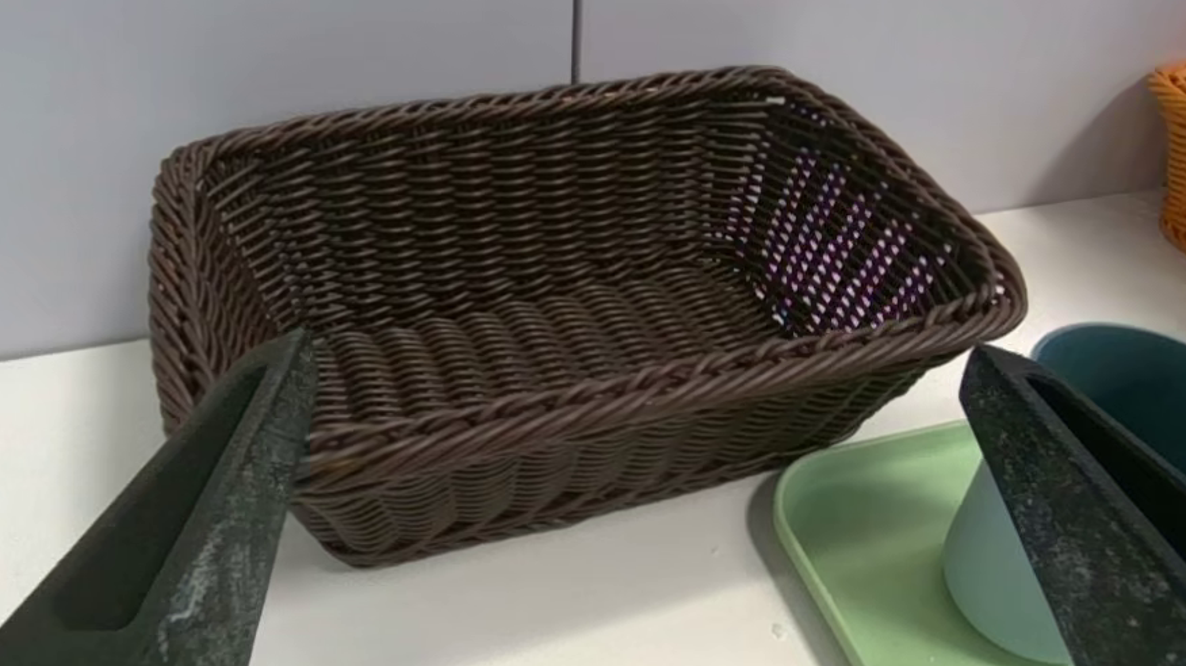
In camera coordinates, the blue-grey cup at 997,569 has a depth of 28.9 cm.
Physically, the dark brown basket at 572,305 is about 29.5 cm in length.
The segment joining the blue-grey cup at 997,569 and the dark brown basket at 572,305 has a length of 22.7 cm.
